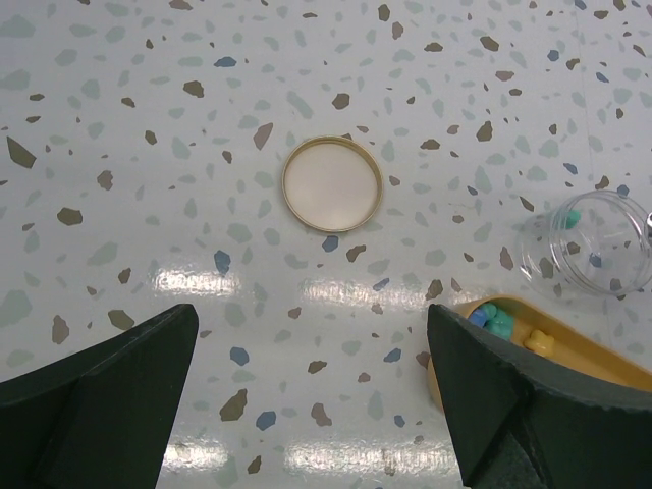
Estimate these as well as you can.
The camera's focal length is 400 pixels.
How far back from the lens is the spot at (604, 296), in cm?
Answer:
That's 35.5 cm.
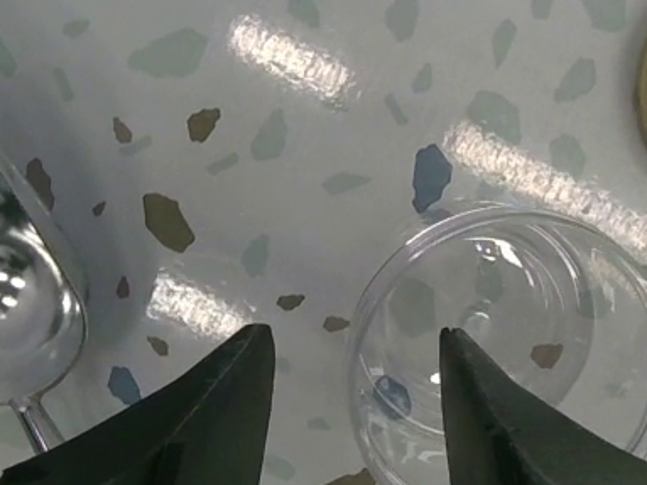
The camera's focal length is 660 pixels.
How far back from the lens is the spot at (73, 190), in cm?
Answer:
That's 21.7 cm.
